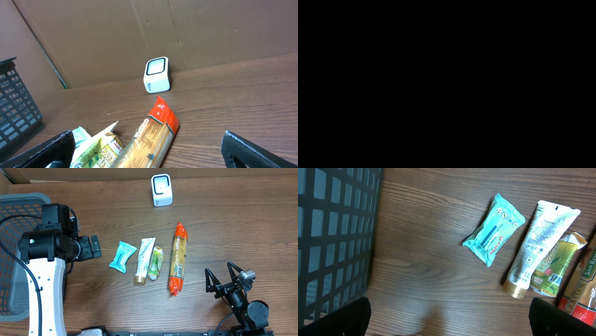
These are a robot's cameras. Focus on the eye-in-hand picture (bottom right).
Lining my fingers up with the teal wipes packet at (x=494, y=230) takes a sideways move of 0.094 meters to the right.
In the pointing direction, the distance still to close between the jaws and the gold cap at (x=515, y=290) is 0.175 meters.
The fingertips would come level with the green tea packet at (x=553, y=266) after a forward move of 0.191 meters.
To be in line with the green tea packet at (x=553, y=266), the fingertips should slide 0.216 meters to the right.
